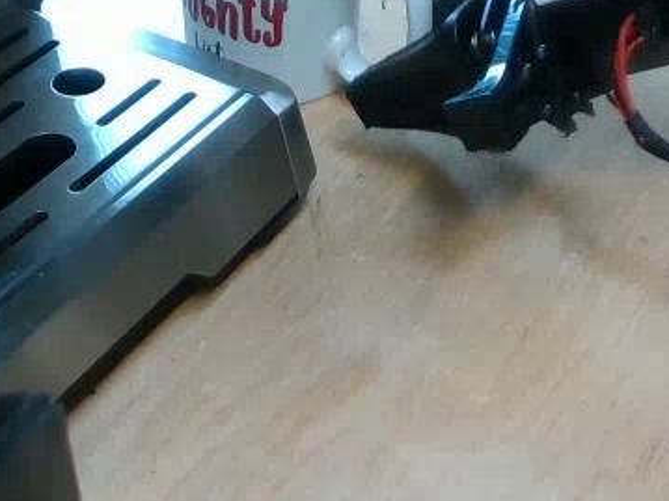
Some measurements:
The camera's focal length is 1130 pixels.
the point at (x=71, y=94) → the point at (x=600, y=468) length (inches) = 9.0
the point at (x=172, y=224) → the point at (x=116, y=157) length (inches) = 1.2
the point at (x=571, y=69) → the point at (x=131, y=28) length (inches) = 6.7
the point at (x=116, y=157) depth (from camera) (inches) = 14.9
